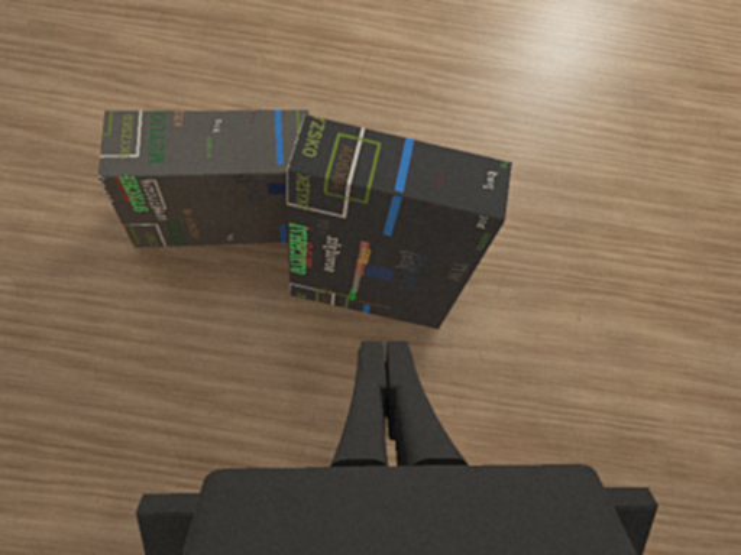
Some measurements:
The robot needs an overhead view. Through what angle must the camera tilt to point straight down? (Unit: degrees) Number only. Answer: 26
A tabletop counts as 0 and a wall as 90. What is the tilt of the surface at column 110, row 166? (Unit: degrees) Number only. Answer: 0
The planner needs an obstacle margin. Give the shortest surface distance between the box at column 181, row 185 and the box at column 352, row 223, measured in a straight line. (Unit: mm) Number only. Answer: 10
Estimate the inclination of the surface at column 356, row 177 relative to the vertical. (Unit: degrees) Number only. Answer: 89
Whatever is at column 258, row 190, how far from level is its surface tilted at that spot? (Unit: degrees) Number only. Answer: 90
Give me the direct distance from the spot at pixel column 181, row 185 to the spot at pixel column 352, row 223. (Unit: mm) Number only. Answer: 144
